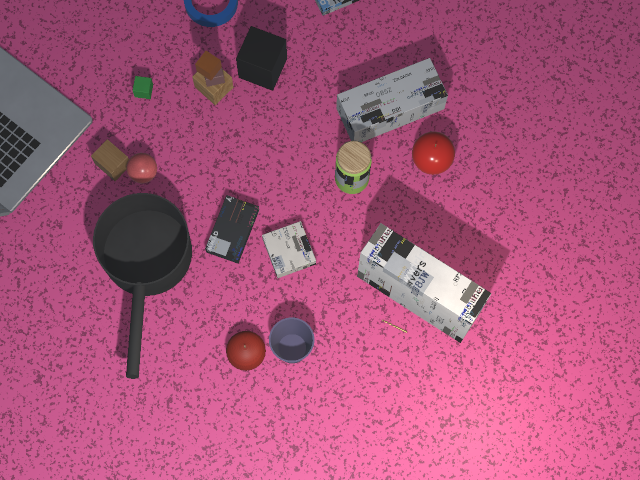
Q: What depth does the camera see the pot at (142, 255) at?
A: 7.7 feet, roughly.
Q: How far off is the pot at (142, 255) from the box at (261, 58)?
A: 1.4 feet or so.
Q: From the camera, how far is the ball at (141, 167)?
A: The ball at (141, 167) sits about 7.7 feet away.
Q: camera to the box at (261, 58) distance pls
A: Its depth is about 7.8 feet.
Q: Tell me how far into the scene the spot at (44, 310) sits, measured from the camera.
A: Somewhere near 7.6 feet.
